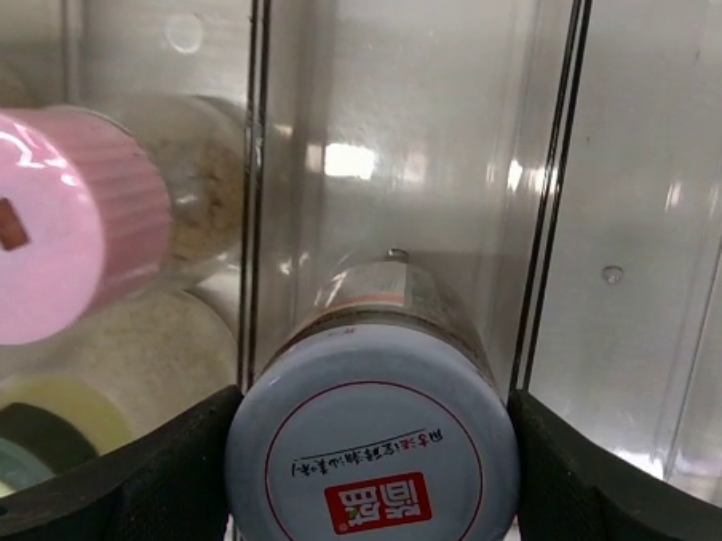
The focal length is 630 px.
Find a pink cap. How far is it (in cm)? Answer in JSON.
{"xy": [24, 217], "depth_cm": 11.8}
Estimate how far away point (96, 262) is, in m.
0.121
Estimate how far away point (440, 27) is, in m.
0.210
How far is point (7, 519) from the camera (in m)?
0.072
